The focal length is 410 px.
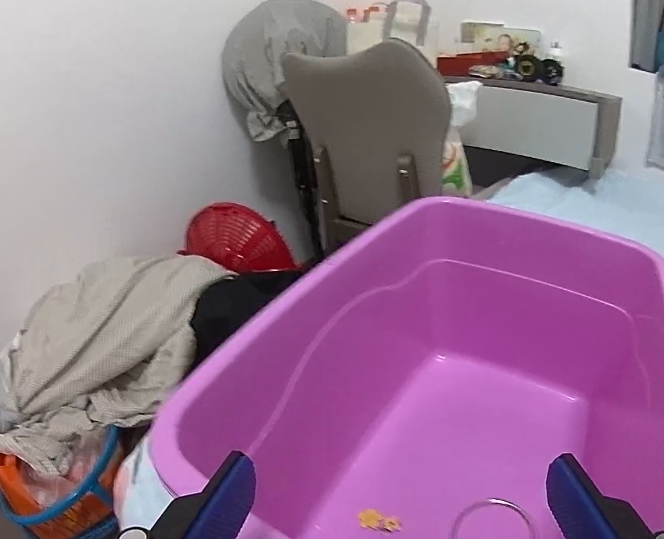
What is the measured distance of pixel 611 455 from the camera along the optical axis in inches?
8.76

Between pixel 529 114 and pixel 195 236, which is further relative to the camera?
pixel 195 236

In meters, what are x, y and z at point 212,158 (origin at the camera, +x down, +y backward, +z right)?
(-0.367, -1.264, -0.394)

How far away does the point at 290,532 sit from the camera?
27.4cm

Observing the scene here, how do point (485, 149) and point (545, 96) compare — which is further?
point (485, 149)

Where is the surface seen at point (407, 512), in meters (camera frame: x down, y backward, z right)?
(0.204, -0.297, 0.059)

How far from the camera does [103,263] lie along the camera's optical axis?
0.930m

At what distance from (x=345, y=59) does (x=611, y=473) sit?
84.5 centimetres

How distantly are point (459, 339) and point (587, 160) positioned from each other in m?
0.736

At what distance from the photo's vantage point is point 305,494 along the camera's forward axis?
0.955 ft

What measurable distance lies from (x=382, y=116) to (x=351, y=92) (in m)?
0.090

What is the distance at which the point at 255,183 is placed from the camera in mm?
1408

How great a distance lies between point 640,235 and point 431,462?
0.728 m

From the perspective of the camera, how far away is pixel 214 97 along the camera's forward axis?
3.922ft

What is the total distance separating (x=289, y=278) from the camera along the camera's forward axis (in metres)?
0.959

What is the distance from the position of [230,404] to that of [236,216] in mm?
918

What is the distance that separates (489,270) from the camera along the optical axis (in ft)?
1.298

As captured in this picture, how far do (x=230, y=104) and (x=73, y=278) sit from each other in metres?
0.709

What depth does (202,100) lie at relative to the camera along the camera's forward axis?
117.1 centimetres

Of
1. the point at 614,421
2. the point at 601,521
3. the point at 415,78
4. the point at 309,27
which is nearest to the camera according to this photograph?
the point at 601,521

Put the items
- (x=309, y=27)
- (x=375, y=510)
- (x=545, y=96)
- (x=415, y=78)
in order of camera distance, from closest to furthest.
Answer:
(x=375, y=510) → (x=415, y=78) → (x=545, y=96) → (x=309, y=27)

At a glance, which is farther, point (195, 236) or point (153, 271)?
point (195, 236)

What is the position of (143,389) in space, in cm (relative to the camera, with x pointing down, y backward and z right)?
(23.3, -78.0, -41.0)
